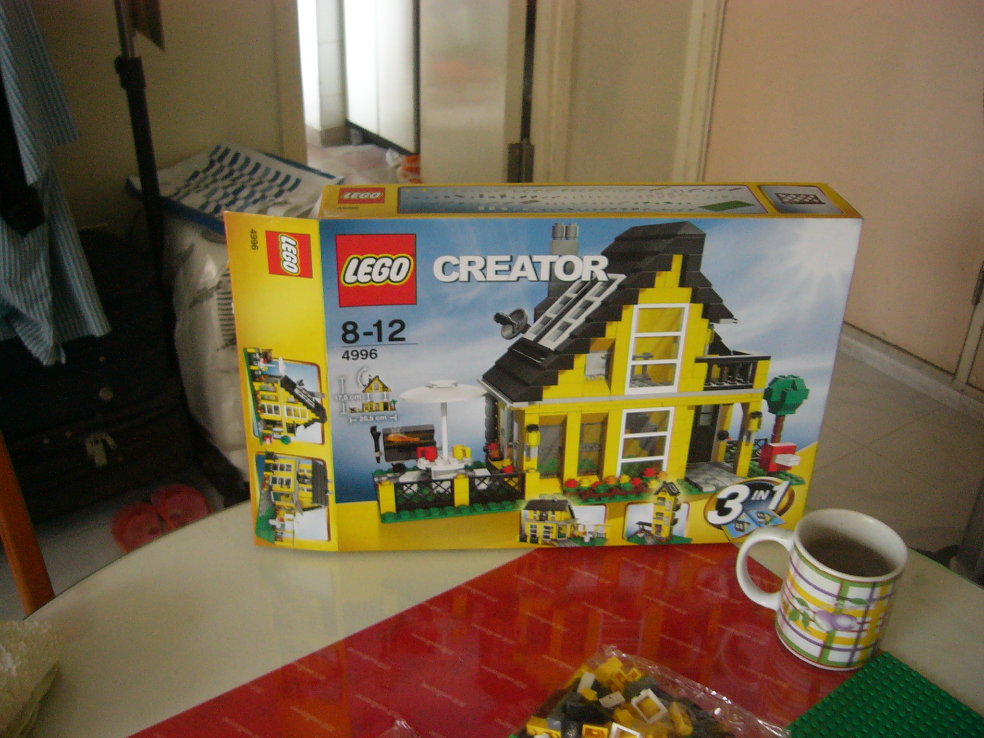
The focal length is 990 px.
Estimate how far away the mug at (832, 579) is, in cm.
76.0
